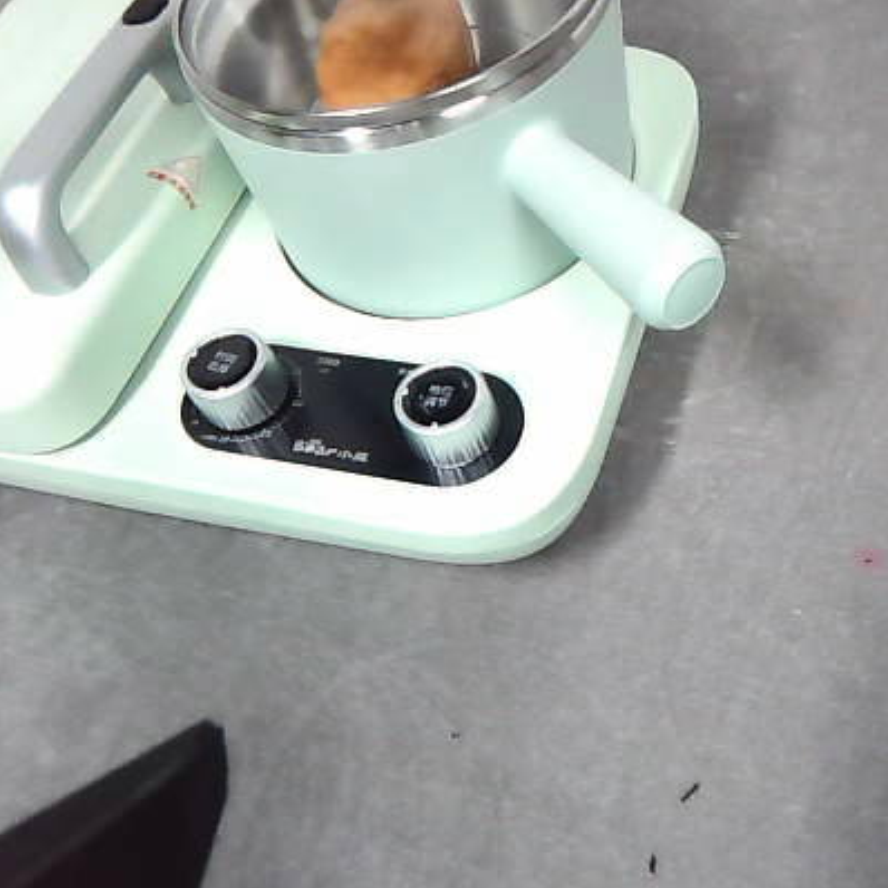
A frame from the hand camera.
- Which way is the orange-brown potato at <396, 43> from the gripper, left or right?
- Left.
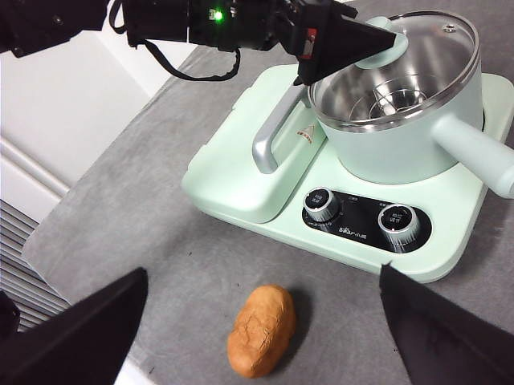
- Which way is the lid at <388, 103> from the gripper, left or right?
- Right.
